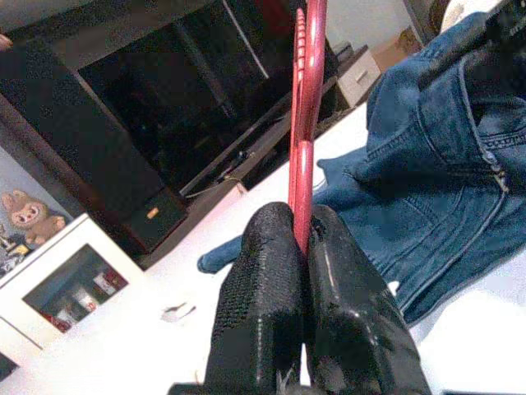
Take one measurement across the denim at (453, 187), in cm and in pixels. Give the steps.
Actual span ≈ 20.1 cm
Edge pixels: (380, 81), (505, 261)
Apparent span = √((505 - 380)² + (261 - 81)²) = 219 px
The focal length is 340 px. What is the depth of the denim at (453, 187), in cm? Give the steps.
Distance from the camera = focal length × actual span / apparent span = 340 × 20.1 / 219 = 31.2 cm
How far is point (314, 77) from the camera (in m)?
0.078
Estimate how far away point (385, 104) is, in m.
0.338
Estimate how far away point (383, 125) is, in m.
0.341
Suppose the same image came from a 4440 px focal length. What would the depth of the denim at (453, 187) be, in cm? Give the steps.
Distance from the camera = focal length × actual span / apparent span = 4440 × 20.1 / 219 = 407.5 cm
